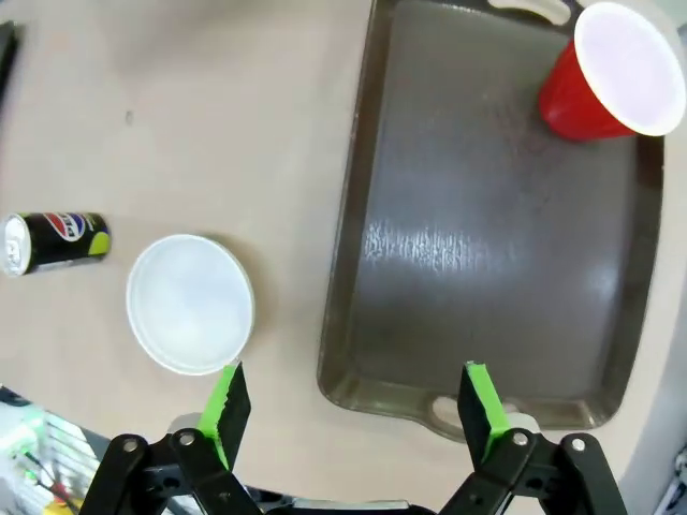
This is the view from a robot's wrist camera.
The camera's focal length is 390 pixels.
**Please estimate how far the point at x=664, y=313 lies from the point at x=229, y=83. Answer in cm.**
approximately 48.8 cm

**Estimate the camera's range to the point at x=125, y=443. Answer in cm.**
approximately 8.9 cm

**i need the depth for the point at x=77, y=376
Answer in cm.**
approximately 36.3 cm

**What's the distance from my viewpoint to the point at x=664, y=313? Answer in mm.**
approximately 302 mm

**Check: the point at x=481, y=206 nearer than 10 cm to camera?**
no

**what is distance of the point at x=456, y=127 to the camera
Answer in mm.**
approximately 302 mm

